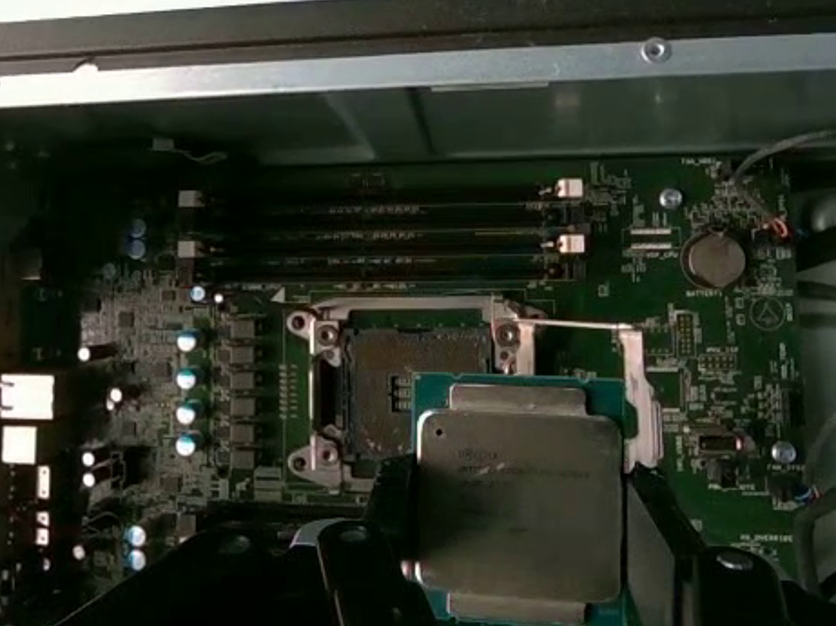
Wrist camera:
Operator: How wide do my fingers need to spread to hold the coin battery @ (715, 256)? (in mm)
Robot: 22 mm
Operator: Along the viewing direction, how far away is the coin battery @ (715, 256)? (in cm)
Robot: 26.4 cm
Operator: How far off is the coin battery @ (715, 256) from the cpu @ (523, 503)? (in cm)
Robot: 15.9 cm
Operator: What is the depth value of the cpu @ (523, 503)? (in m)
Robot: 0.146 m
